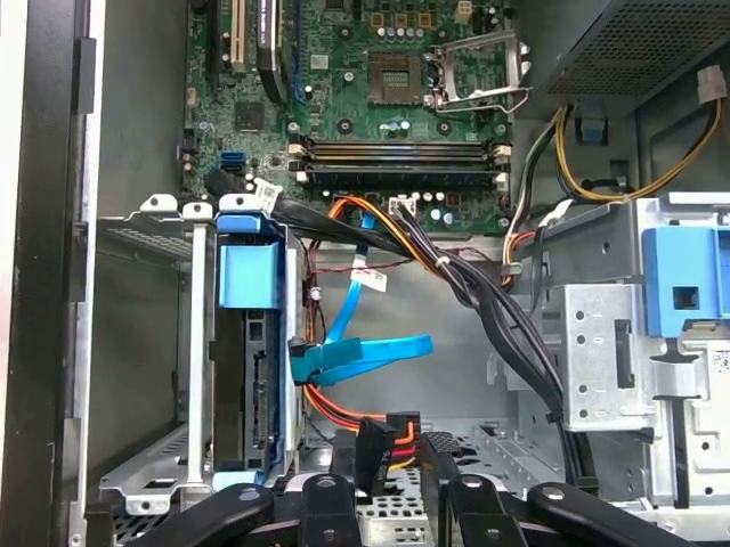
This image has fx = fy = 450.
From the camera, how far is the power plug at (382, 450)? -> About 150 mm
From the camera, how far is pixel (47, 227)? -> About 171 mm
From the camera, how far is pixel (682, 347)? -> About 187 mm
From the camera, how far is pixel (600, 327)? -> About 186 mm
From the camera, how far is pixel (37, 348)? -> About 167 mm
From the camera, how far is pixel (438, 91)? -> About 338 mm
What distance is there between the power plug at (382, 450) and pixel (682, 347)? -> About 136 mm
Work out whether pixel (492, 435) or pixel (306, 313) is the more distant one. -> Pixel (492, 435)
